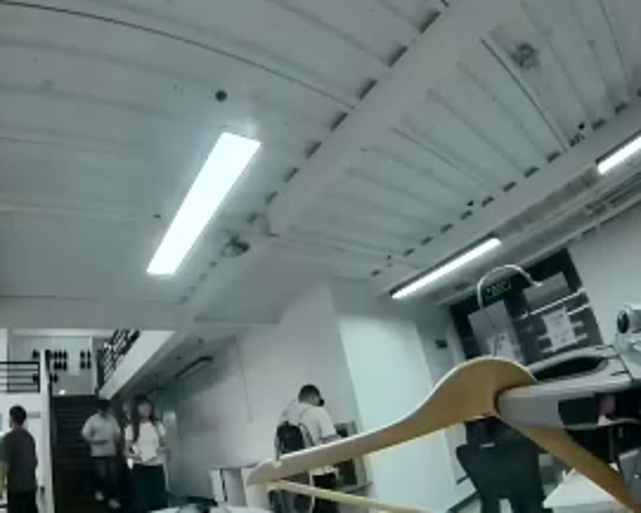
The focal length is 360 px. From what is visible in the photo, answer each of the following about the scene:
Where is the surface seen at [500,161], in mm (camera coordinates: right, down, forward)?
(1392, -744, 2862)

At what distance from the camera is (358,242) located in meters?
3.403

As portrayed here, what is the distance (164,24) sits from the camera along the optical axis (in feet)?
4.204

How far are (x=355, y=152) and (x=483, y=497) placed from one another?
2.145 metres

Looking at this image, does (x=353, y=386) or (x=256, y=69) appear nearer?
(x=256, y=69)

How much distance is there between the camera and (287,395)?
386.1cm

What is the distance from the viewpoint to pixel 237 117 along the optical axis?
1827 millimetres

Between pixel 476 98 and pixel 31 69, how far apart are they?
2.323 metres

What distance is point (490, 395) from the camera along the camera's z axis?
0.930 ft

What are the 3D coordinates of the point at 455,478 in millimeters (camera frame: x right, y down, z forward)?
(1721, 2434, 3765)

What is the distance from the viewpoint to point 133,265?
266.5cm

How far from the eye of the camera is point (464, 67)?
6.485ft

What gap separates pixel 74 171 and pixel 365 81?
5.303 ft

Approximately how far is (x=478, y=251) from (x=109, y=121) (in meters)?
2.896

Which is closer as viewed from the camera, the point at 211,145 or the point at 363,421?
the point at 211,145

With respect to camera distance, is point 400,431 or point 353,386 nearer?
point 400,431

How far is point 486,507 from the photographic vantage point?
6.277 feet

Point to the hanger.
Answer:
(464, 391)
